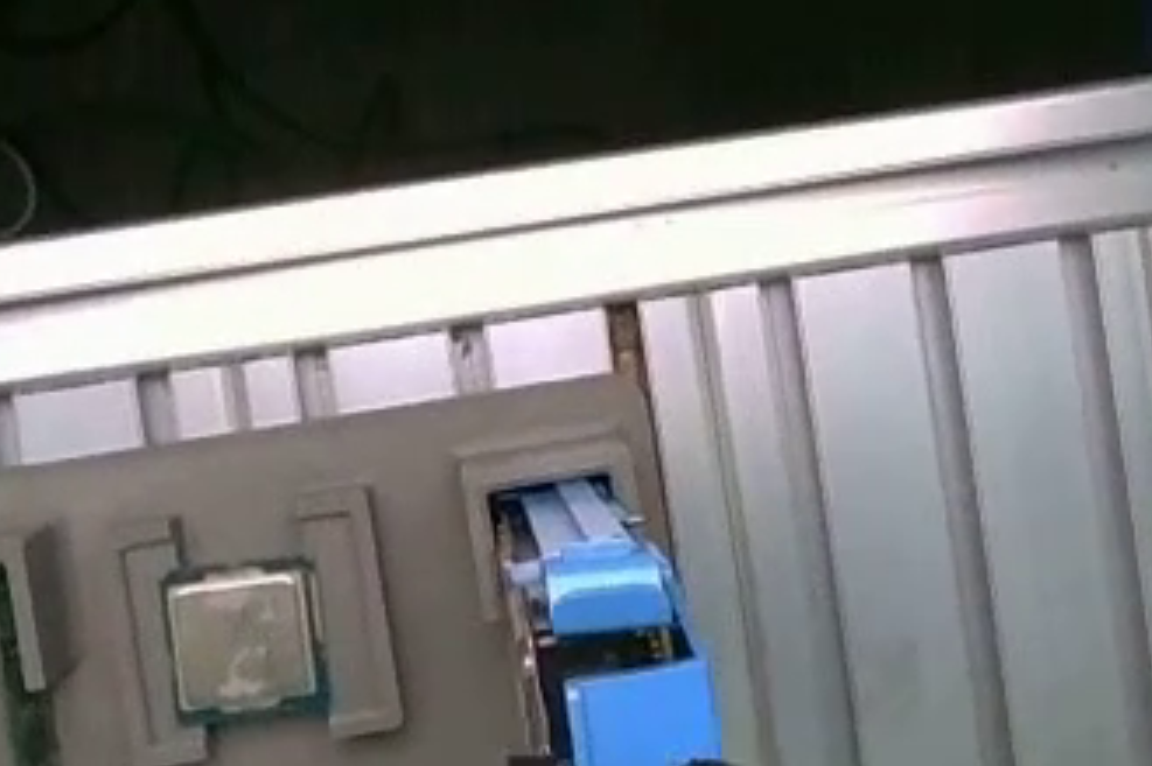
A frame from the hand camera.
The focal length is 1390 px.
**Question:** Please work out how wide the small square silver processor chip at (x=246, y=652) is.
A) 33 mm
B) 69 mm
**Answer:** A) 33 mm

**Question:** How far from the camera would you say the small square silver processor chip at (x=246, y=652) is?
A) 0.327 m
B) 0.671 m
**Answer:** A) 0.327 m

